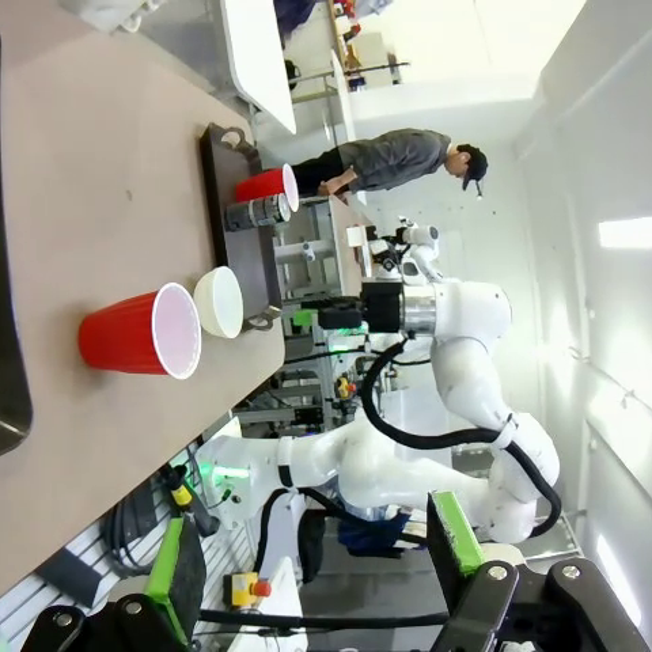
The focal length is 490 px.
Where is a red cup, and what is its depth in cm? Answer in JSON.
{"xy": [147, 333], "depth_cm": 44.9}
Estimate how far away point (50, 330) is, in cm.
47.2
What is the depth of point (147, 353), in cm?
45.7
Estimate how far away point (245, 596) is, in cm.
100.6
